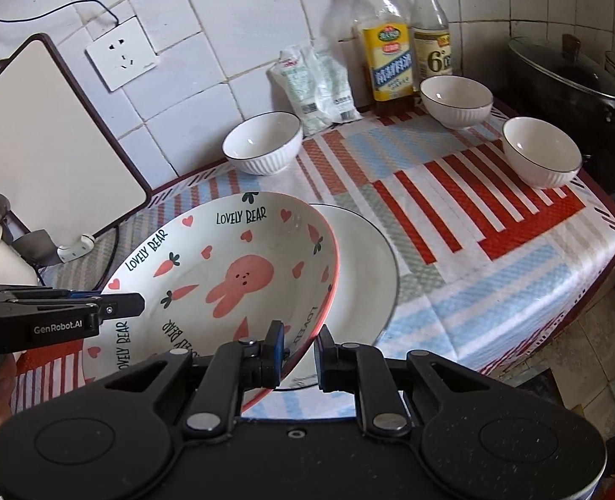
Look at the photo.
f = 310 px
Where along the depth axis is the spot at [362, 382], counting from the camera? A rough figure will do.
=> 7 cm
Between the spot at [529, 314] and the spot at [62, 255], what's closest to the camera?
=> the spot at [529, 314]
How much deeper does the spot at [199, 67] sit in the image than the spot at [478, 412]? A rough figure will do.
=> 35 cm
Camera-to-spot at [509, 62] range? A rough figure will do.
=> 41 cm
What distance is there between the spot at [478, 412] and the spot at [362, 382]? A rough figure will do.
=> 3 cm
From this vantage point, how far off is the spot at [405, 15]? A rough figure will do.
=> 41 cm
